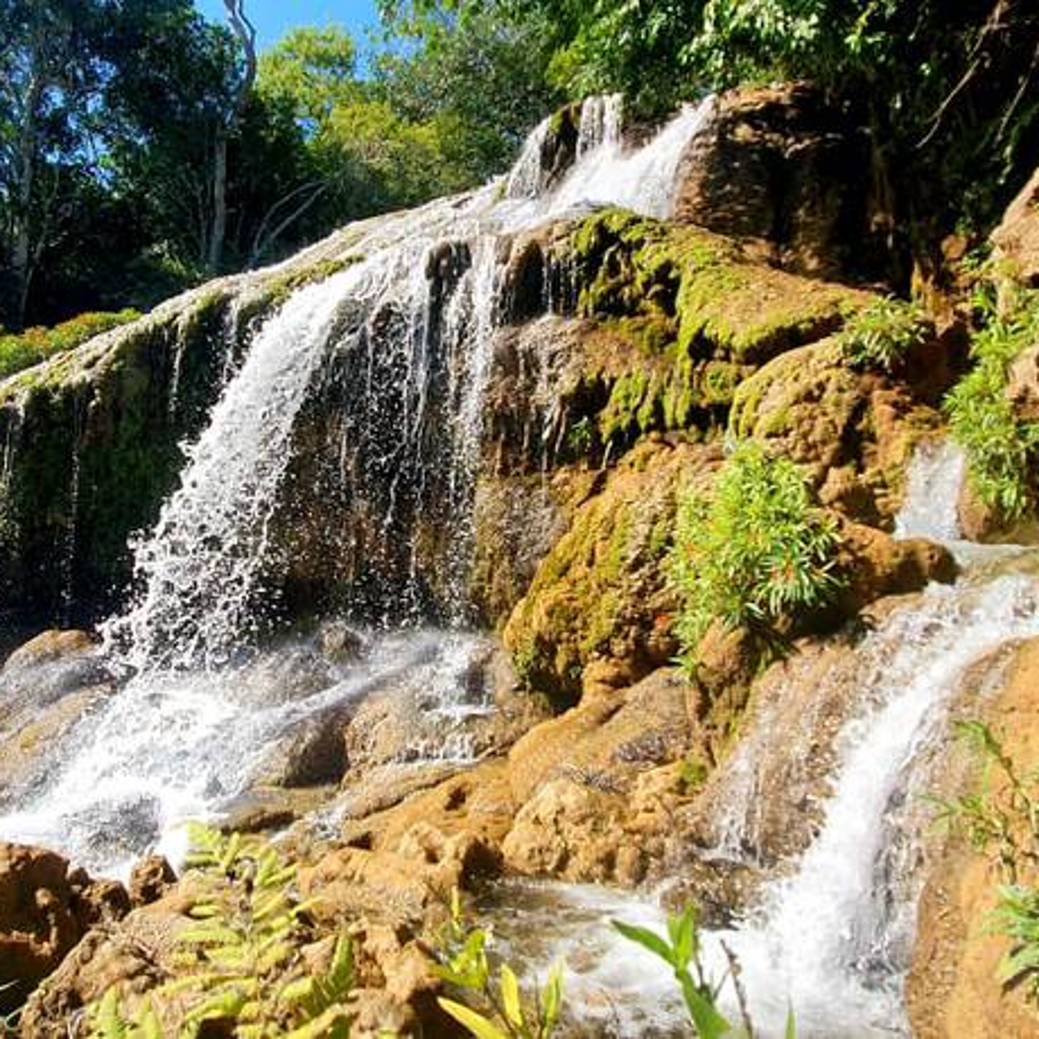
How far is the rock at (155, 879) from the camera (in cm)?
486.7
